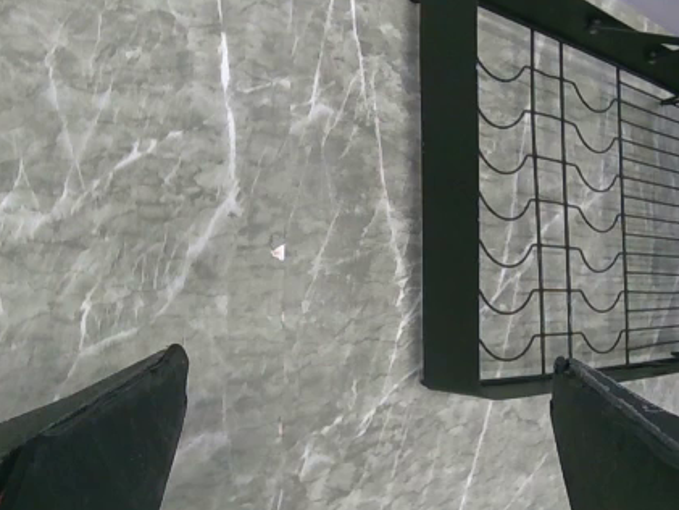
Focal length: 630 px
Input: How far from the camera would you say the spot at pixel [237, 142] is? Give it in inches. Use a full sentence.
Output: The spot at pixel [237, 142] appears at a camera distance of 14.6 in.
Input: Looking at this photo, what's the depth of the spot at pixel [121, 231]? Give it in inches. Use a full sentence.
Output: The range from the camera to the spot at pixel [121, 231] is 12.9 in.
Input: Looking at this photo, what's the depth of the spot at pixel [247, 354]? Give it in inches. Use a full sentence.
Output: The spot at pixel [247, 354] has a depth from the camera of 14.3 in.
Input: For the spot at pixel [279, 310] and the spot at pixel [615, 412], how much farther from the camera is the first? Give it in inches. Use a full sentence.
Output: From the camera, the spot at pixel [279, 310] is more distant than the spot at pixel [615, 412] by 10.8 in.
